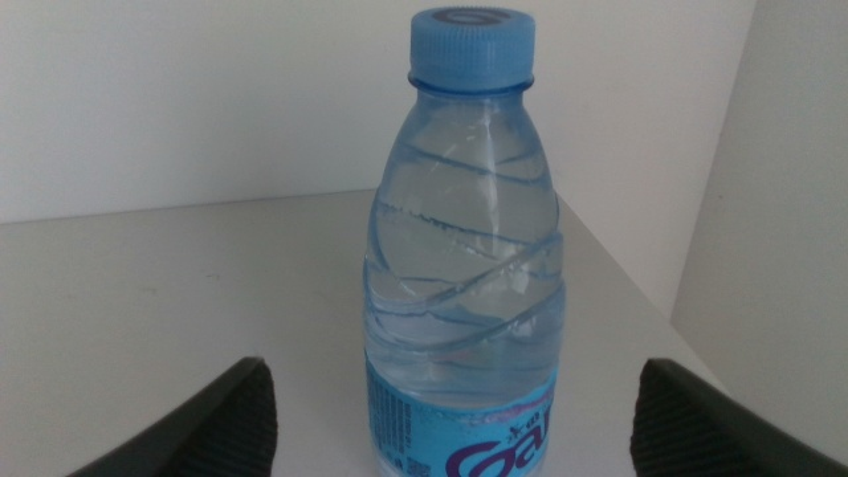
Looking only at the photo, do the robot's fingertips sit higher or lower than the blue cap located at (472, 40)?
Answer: Lower.
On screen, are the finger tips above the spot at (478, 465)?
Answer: Yes.
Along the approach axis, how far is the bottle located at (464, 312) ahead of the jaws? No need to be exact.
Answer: 2 inches.
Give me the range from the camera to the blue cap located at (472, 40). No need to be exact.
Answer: 6 inches.
